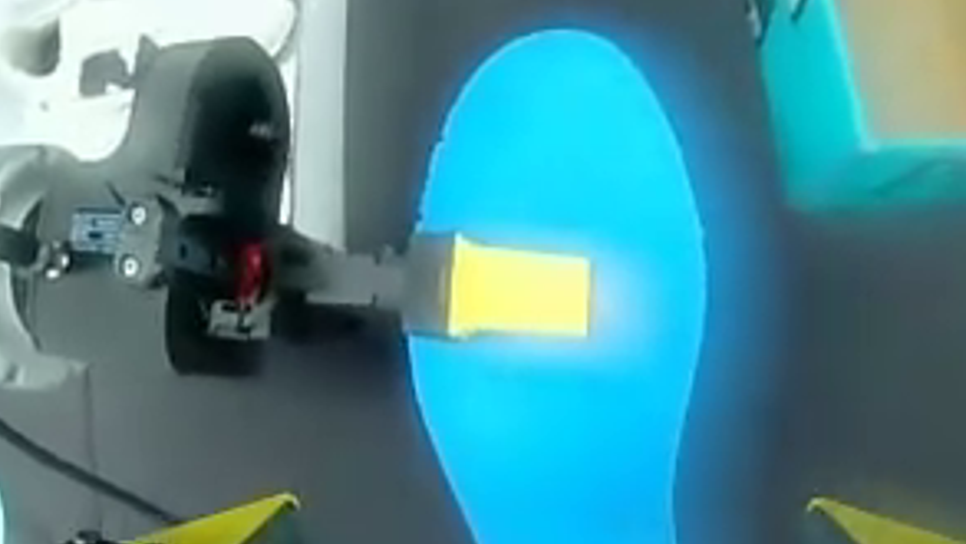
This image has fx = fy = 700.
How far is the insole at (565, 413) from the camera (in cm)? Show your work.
Physical size ≈ 7.6 cm
Edge pixels: (423, 412), (683, 414)
Size in the image = √((683 − 423)² + (414 − 412)²) = 260 px
Distance from the camera = focal length × physical size ÷ size in the image = 700 × 7.6 ÷ 260 = 20.5 cm
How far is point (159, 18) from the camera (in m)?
0.46
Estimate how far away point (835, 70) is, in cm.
35.5
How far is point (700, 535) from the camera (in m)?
0.47
